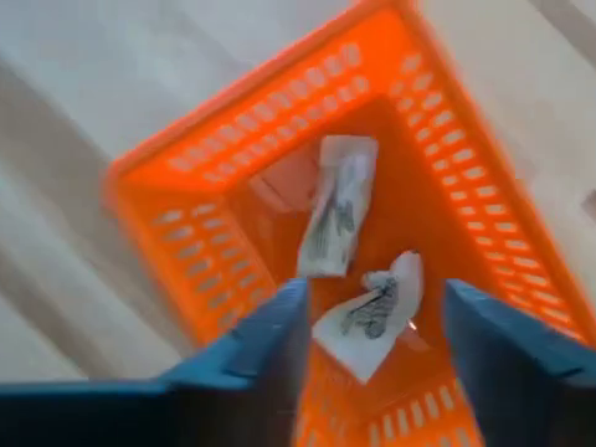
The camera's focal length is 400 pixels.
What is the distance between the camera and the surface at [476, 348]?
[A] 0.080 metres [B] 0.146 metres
A
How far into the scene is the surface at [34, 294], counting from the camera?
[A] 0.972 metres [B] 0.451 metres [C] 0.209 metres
C
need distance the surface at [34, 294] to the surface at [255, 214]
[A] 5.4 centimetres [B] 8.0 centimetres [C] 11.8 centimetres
C
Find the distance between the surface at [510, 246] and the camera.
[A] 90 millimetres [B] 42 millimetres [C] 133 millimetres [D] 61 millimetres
C
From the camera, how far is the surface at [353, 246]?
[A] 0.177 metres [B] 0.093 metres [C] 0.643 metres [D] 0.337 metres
A
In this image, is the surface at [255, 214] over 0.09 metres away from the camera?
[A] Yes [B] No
A
